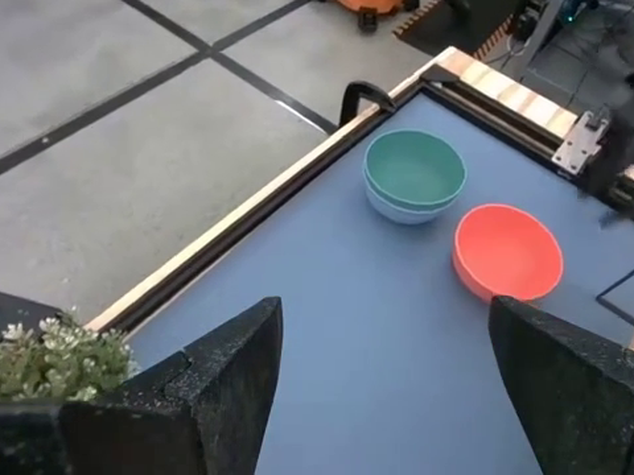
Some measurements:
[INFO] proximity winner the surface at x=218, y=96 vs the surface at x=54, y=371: the surface at x=54, y=371
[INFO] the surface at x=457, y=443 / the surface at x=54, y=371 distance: 434mm
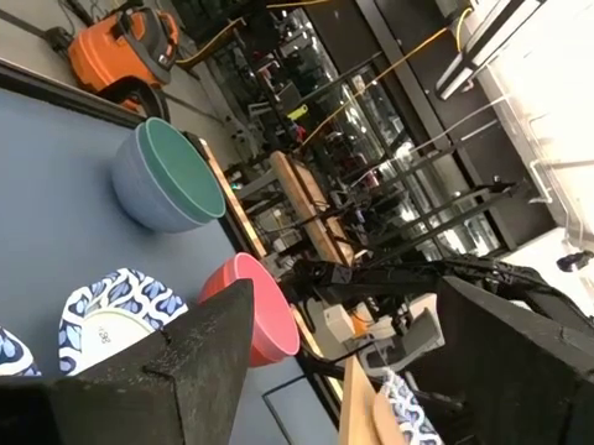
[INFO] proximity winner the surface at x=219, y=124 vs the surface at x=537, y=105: the surface at x=537, y=105
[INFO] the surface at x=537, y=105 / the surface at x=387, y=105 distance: 1547mm
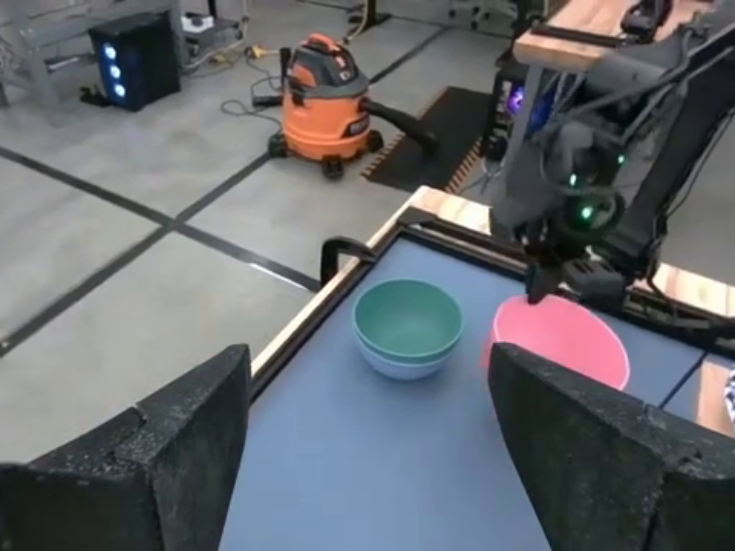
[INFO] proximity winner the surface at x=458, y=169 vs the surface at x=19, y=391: the surface at x=19, y=391
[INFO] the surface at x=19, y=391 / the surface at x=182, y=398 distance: 2060mm
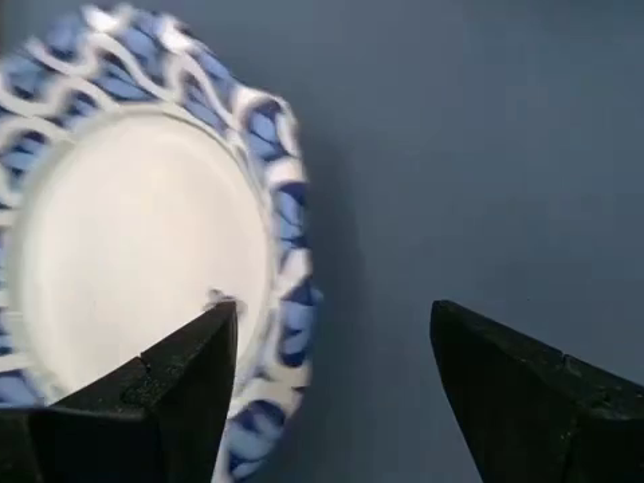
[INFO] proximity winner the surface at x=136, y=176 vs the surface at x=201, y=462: the surface at x=201, y=462
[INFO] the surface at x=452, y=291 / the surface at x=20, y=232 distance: 209mm
